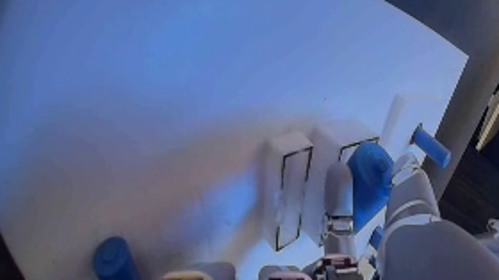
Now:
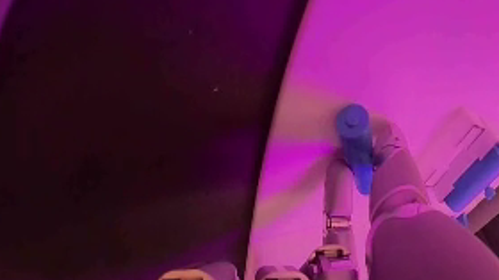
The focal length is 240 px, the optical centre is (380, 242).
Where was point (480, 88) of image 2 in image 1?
[276, 105]
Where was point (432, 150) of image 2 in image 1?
[265, 209]
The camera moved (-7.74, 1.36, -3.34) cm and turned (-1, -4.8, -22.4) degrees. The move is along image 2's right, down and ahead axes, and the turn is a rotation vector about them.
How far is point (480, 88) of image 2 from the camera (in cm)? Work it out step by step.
Same point in image 1: (276, 105)
Lens distortion: too large to triangulate
Depth ≈ 12.9 cm
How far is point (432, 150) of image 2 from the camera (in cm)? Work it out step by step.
Same point in image 1: (265, 209)
Lens distortion: too large to triangulate
Depth ≈ 15.9 cm
